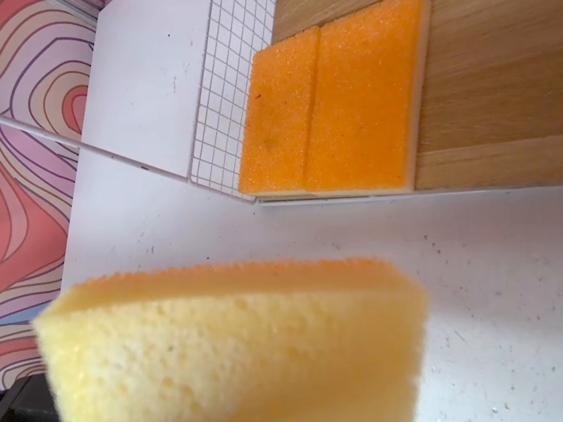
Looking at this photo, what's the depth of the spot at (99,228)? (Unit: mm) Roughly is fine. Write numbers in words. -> Five hundred fifty-three millimetres.
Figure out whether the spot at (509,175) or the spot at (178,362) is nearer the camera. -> The spot at (178,362).
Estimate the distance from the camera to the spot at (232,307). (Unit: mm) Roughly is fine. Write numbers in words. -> Sixty-one millimetres.
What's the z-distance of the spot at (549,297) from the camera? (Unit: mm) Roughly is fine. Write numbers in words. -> One hundred ninety-nine millimetres.
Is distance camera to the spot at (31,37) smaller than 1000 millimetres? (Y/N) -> Y.
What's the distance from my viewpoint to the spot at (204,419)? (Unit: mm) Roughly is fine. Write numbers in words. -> Sixty-four millimetres.
